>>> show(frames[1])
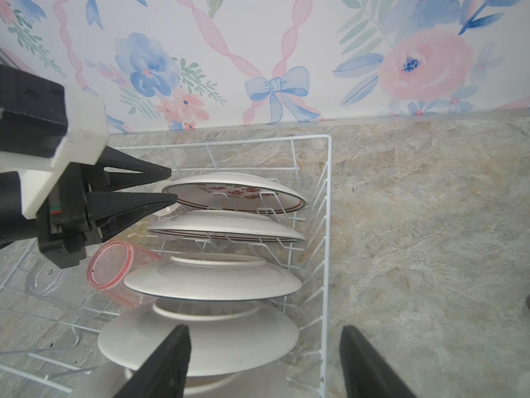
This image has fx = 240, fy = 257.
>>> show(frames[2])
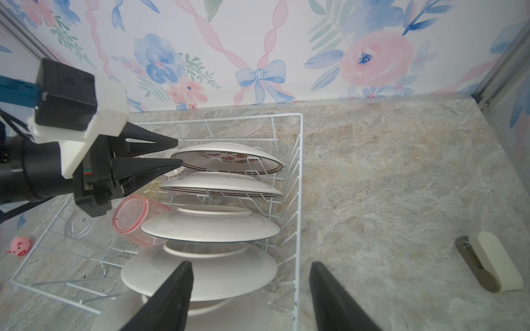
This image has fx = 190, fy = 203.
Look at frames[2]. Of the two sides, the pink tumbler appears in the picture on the left.
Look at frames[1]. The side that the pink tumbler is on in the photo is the left.
